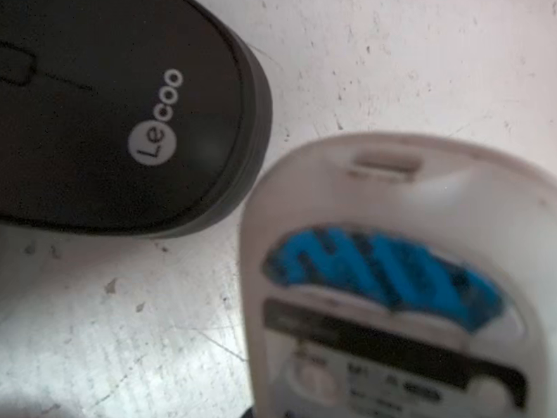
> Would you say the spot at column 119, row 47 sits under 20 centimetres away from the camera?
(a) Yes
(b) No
(a) Yes
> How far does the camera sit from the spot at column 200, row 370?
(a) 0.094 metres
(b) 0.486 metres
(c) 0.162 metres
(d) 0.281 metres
(c) 0.162 metres
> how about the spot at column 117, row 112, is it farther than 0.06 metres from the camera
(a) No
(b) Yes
(b) Yes
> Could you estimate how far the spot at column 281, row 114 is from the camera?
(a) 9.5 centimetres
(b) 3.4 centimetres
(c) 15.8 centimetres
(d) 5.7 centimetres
(c) 15.8 centimetres
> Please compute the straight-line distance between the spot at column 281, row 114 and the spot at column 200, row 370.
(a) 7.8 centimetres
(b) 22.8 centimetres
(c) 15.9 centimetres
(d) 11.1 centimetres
(a) 7.8 centimetres
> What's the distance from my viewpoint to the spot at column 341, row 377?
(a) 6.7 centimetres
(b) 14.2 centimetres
(a) 6.7 centimetres
